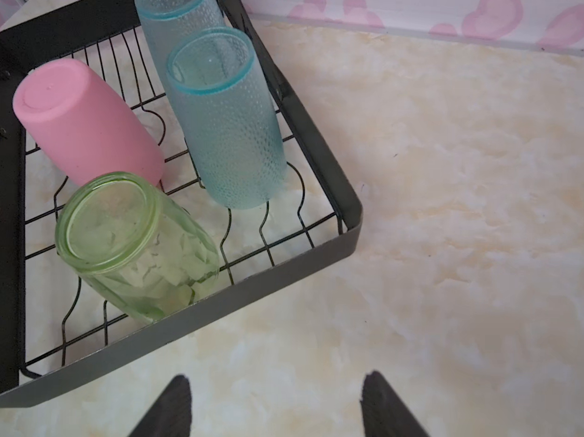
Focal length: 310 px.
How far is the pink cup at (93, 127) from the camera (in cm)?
22.4
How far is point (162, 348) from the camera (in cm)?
26.0
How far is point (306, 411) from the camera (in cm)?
22.7
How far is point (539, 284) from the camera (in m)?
0.242
